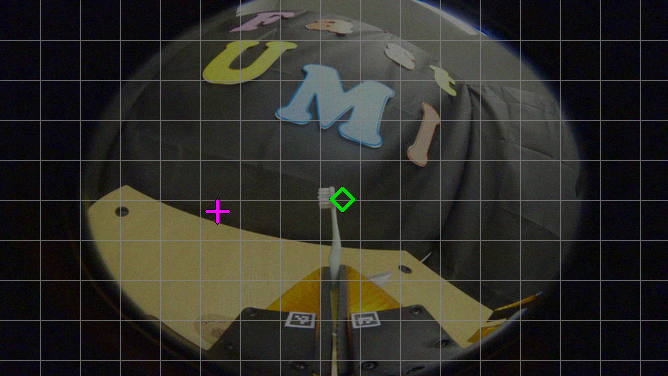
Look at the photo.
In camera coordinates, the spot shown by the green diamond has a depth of 67.4 cm.
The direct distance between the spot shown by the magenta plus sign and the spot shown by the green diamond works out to 50.7 cm.
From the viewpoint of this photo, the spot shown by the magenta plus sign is 53.1 cm away.
